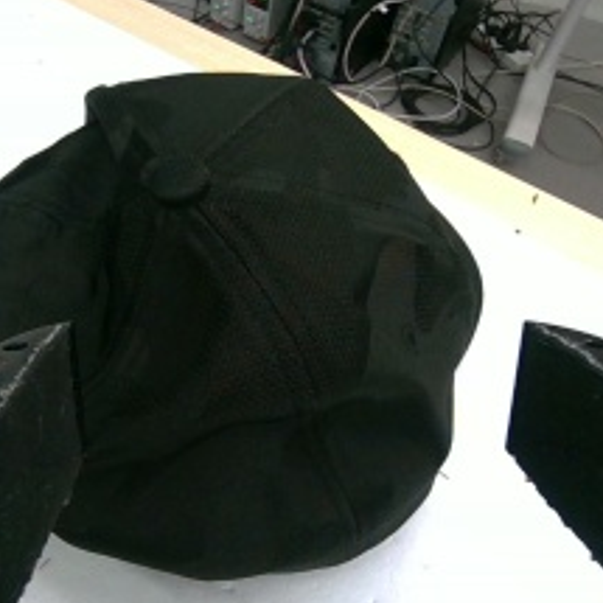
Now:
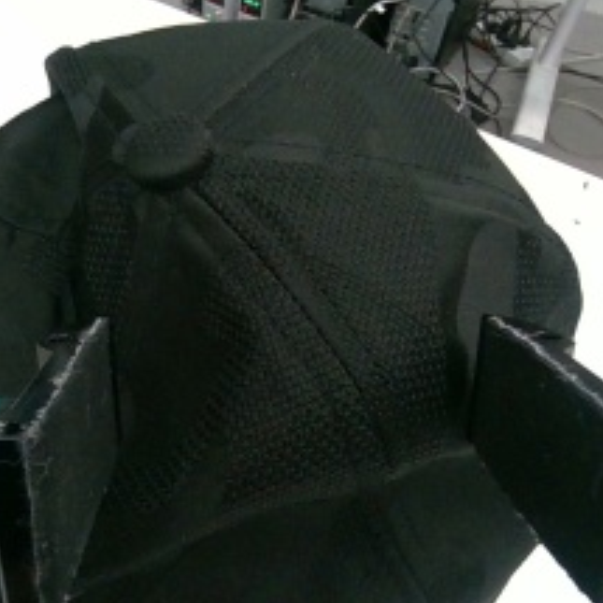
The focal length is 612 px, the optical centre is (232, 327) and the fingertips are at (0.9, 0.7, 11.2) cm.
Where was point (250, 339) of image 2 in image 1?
[227, 308]
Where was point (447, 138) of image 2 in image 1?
[376, 176]
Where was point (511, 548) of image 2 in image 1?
[416, 473]
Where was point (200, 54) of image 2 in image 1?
[204, 103]
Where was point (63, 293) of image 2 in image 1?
[98, 273]
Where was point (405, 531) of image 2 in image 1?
[335, 451]
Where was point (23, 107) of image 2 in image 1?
[70, 130]
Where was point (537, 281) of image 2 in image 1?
[432, 280]
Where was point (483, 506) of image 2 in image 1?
[394, 441]
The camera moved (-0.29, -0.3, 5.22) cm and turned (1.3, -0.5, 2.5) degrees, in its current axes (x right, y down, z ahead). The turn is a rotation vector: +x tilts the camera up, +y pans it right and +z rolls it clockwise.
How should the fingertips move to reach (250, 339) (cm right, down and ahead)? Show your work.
In image 1: (227, 308)
Lens distortion: small, but there's too little parallax to triangulate reliably
Estimated depth ≈ 9.7 cm
Right of the camera = (x − centre x) × depth ÷ focal length = (250 − 232) × 9.7 ÷ 612 = 0.3 cm
Down from the camera = (y − centre y) × depth ÷ focal length = (339 − 327) × 9.7 ÷ 612 = 0.2 cm
From the fingertips = (right, down, depth) − fingertips = (0.3, 0.2, 9.7) − (0.9, 0.7, 11.2) = (-0.6, -0.5, -1.5) cm
Between the fingers? yes
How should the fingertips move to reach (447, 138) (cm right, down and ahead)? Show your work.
In image 1: (376, 176)
Lens distortion: small
With the camera's turn undone = (376, 176) rotated by (-1.3, 0.5, -2.5) degrees = (374, 184)
Disparity in x = 374 − 447 = -73 px
Pixels from centre = 374 − 232 = 142 px
Depth = (focal length × move right − pixels from centre × move ahead) ÷ disparity = (612 × (-0.29) − 142 × 5.22) ÷ (-73) = (-177.48 − 741.24) ÷ (-73) = -918.72 ÷ (-73) = 12.6 cm
Right of the camera = (x − centre x) × depth ÷ focal length = (447 − 232) × 12.6 ÷ 612 = 4.4 cm
Down from the camera = (y − centre y) × depth ÷ focal length = (138 − 327) × 12.6 ÷ 612 = -3.9 cm
From the fingertips = (right, down, depth) − fingertips = (4.4, -3.9, 12.6) − (0.9, 0.7, 11.2) = (3.5, -4.6, 1.4) cm
Between the fingers? no
